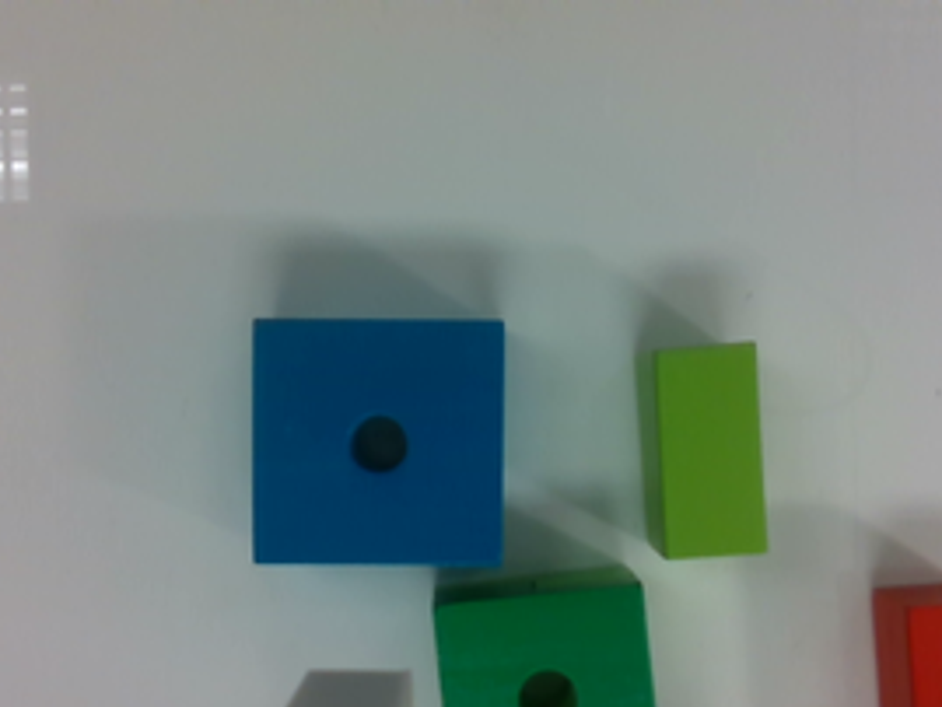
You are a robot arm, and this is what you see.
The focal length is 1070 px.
Operator: If the blue block @ x=327, y=376 were moved slightly leftward in the frame, would it get farther from the green block @ x=544, y=673 in the image?
(1) no
(2) yes
Robot: 2
Operator: A tight bounding box around the blue block @ x=327, y=376 must grow to also include the green block @ x=544, y=673. Which side edge has to be pushed outward, the left or right one?
(1) left
(2) right
Robot: 2
Operator: Measuring in pixels up from the bottom edge of the photo, is the blue block @ x=327, y=376 at a lesser height than the green block @ x=544, y=673?
(1) no
(2) yes
Robot: 1
